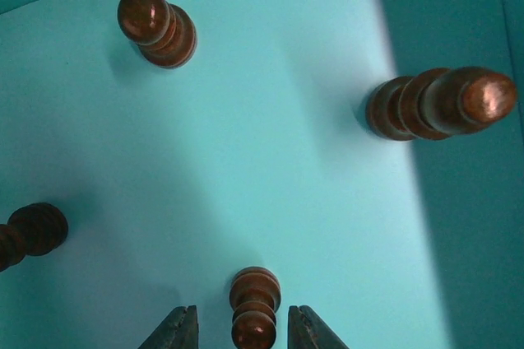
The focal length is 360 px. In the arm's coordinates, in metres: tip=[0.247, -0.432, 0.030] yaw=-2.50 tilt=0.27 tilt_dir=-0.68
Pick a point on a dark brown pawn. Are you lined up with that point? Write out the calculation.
Dark brown pawn: pixel (253, 317)
Where the gripper would land: (241, 325)
Gap right in the picture ≈ 0.004 m
Gap up in the picture ≈ 0.006 m
Picture right, in the arm's axes = (cos(yaw), sin(yaw)) = (cos(-2.50), sin(-2.50)) = (-0.801, -0.598)
Picture up, in the arm's axes = (-sin(yaw), cos(yaw)) = (0.598, -0.801)
Move = gap right × picture right + gap up × picture up = 0.004 × (-0.801, -0.598) + 0.006 × (0.598, -0.801) = (0.000, -0.007) m
New position = tip + move = (0.247, -0.432) + (0.000, -0.007) = (0.247, -0.439) m
Distance to move = √(0.000² + (-0.007)²) = 0.007 m
Lined up (within 0.02 m)? 0.007 < 0.02, so yes
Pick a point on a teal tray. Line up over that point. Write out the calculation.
Teal tray: pixel (346, 247)
Where the gripper would land: (241, 325)
Gap right in the picture ≈ 0.031 m
Gap up in the picture ≈ 0.016 m
Picture right, in the arm's axes = (cos(yaw), sin(yaw)) = (cos(-2.50), sin(-2.50)) = (-0.801, -0.598)
Picture up, in the arm's axes = (-sin(yaw), cos(yaw)) = (0.598, -0.801)
Move = gap right × picture right + gap up × picture up = 0.031 × (-0.801, -0.598) + 0.016 × (0.598, -0.801) = (-0.015, -0.031) m
New position = tip + move = (0.247, -0.432) + (-0.015, -0.031) = (0.232, -0.463) m
Distance to move = √((-0.015)² + (-0.031)²) = 0.034 m
Lined up before moving (within 0.02 m)? 0.034 ≥ 0.02, so no
